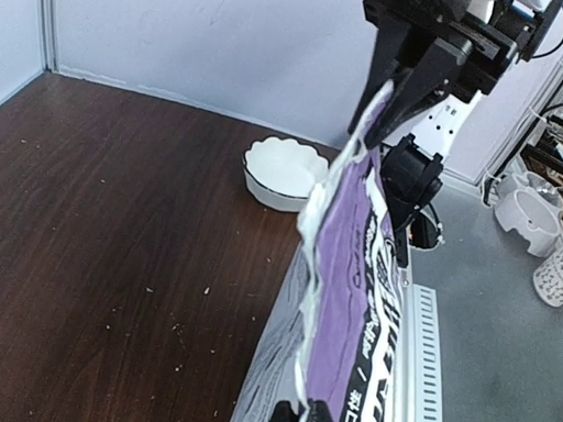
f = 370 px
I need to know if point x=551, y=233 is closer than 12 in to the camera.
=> no
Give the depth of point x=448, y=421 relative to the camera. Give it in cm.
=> 36.8 cm
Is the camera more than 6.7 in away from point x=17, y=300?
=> yes
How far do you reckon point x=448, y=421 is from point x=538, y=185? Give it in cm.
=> 65.9 cm
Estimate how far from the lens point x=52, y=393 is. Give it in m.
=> 0.294 m
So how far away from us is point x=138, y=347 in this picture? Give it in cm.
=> 35.7 cm
